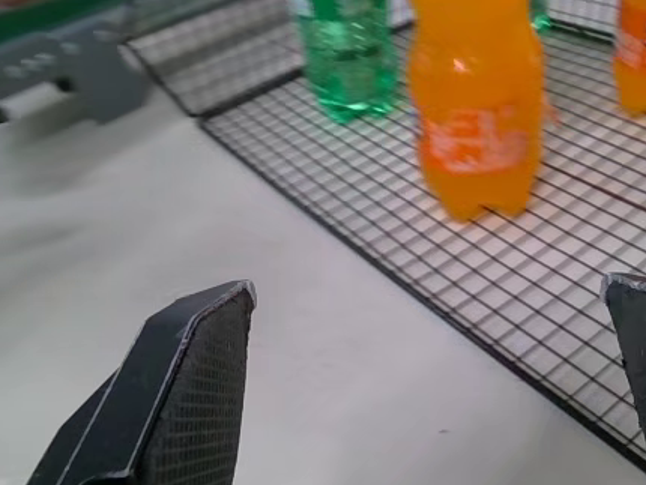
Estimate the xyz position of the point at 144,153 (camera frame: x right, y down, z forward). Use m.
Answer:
(-0.117, -0.058, 0.408)

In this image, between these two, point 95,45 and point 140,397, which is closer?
point 140,397

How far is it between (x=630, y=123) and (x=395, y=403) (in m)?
0.215

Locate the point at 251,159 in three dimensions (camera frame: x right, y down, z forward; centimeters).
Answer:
(-4.3, -5.0, 37.2)

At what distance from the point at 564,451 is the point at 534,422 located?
14mm

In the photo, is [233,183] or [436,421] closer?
[436,421]

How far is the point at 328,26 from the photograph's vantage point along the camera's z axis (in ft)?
1.159

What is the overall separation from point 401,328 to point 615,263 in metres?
0.094

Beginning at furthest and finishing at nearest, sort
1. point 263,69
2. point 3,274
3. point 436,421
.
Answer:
point 263,69
point 3,274
point 436,421

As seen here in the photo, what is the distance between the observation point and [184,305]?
87mm

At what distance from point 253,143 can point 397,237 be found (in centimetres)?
14.3

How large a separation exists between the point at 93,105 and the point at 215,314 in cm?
41.6

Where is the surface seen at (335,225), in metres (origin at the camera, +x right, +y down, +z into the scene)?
(0.007, -0.008, 0.302)

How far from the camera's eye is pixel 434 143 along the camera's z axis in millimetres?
267

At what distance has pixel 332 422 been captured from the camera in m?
0.213

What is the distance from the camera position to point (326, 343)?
24.4cm

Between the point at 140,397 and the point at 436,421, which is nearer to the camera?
the point at 140,397

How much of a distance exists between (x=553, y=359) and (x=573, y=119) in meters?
0.175

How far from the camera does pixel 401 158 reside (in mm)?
336

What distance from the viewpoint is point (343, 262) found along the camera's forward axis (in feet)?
0.920

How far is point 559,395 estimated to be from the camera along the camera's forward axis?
0.199 meters

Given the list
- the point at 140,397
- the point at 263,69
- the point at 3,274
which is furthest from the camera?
the point at 263,69

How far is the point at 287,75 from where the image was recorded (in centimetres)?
44.7
